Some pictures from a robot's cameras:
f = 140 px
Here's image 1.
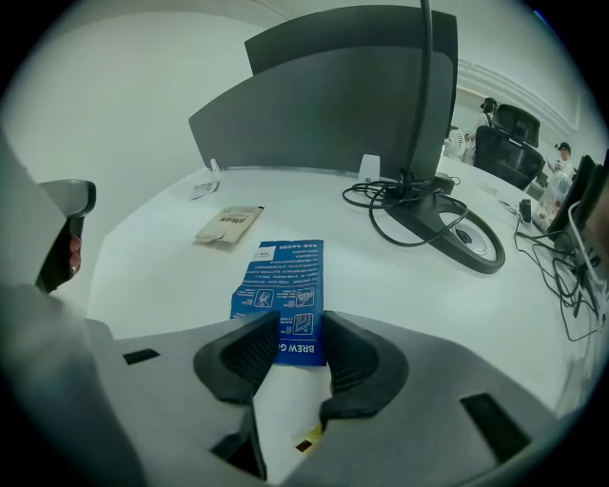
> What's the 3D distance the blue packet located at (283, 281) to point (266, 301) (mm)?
Measured in 3D, the distance from the blue packet located at (283, 281) to point (266, 301) is 24 mm.
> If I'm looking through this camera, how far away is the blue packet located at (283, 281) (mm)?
The blue packet located at (283, 281) sits 134 mm from the camera.
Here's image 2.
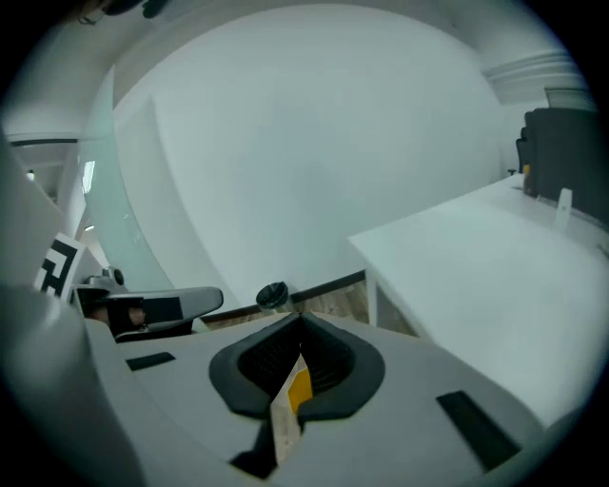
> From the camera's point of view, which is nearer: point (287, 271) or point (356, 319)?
Of point (287, 271) and point (356, 319), the one in front from the camera's view is point (356, 319).
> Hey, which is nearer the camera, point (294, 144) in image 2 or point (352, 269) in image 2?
Checking point (294, 144) in image 2 against point (352, 269) in image 2, the one with less depth is point (294, 144) in image 2.
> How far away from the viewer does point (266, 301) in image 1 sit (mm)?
The z-distance from the camera to point (266, 301) in image 1 is 120 mm.
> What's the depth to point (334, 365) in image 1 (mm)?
Relative to the camera, point (334, 365) in image 1 sits at a depth of 84 mm.
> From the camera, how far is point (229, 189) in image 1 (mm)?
The distance from the camera to point (229, 189) in image 1 comes out to 333 mm.
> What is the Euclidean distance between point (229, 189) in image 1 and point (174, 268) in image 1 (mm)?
As the crow flies, point (229, 189) in image 1 to point (174, 268) in image 1 is 241 mm.
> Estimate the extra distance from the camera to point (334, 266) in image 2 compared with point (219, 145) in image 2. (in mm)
The depth of point (334, 266) in image 2 exceeds that of point (219, 145) in image 2 by 381 mm.
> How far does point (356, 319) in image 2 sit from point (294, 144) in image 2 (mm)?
The distance of point (294, 144) in image 2 from point (356, 319) in image 2 is about 1248 mm.
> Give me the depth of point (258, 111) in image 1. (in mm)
Relative to the camera, point (258, 111) in image 1 sits at a depth of 273 mm.
